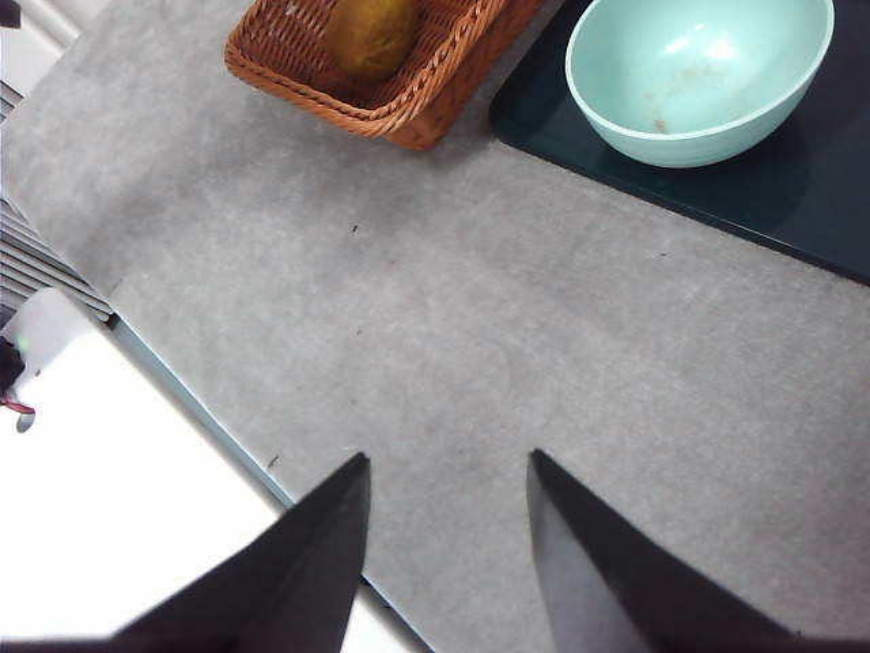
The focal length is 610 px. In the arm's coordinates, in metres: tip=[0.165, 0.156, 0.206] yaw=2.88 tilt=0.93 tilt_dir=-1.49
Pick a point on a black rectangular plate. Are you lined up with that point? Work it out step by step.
Black rectangular plate: pixel (793, 196)
Going straight down, the gripper lands at: (614, 571)
Gap right in the picture: about 0.109 m
Gap up in the picture: about 0.167 m
Picture right, in the arm's axes = (cos(yaw), sin(yaw)) = (cos(2.88), sin(2.88)) = (-0.966, 0.259)
Picture up, in the arm's axes = (-sin(yaw), cos(yaw)) = (-0.259, -0.966)
Move = gap right * picture right + gap up * picture up = 0.109 * (-0.966, 0.259) + 0.167 * (-0.259, -0.966) = (-0.149, -0.133) m
Target = tip + move = (0.165, 0.156) + (-0.149, -0.133) = (0.016, 0.023) m
Distance to move = sqrt((-0.149)^2 + (-0.133)^2) = 0.200 m
Lined up (within 0.02 m)? 0.200 >= 0.02, so no
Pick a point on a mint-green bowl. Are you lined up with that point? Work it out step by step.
Mint-green bowl: pixel (681, 82)
Going straight down, the gripper lands at: (614, 571)
Gap right in the picture: about 0.072 m
Gap up in the picture: about 0.254 m
Picture right, in the arm's axes = (cos(yaw), sin(yaw)) = (cos(2.88), sin(2.88)) = (-0.966, 0.259)
Picture up, in the arm's axes = (-sin(yaw), cos(yaw)) = (-0.259, -0.966)
Move = gap right * picture right + gap up * picture up = 0.072 * (-0.966, 0.259) + 0.254 * (-0.259, -0.966) = (-0.135, -0.227) m
Target = tip + move = (0.165, 0.156) + (-0.135, -0.227) = (0.030, -0.071) m
Distance to move = sqrt((-0.135)^2 + (-0.227)^2) = 0.264 m
Lined up (within 0.02 m)? 0.264 >= 0.02, so no
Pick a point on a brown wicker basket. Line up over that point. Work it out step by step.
Brown wicker basket: pixel (276, 53)
Going straight down, the gripper lands at: (614, 571)
Gap right in the picture: about -0.191 m
Gap up in the picture: about 0.358 m
Picture right, in the arm's axes = (cos(yaw), sin(yaw)) = (cos(2.88), sin(2.88)) = (-0.966, 0.259)
Picture up, in the arm's axes = (-sin(yaw), cos(yaw)) = (-0.259, -0.966)
Move = gap right * picture right + gap up * picture up = -0.191 * (-0.966, 0.259) + 0.358 * (-0.259, -0.966) = (0.092, -0.395) m
Target = tip + move = (0.165, 0.156) + (0.092, -0.395) = (0.257, -0.239) m
Distance to move = sqrt(0.092^2 + (-0.395)^2) = 0.406 m
Lined up before the move (within 0.02 m)? 0.406 >= 0.02, so no
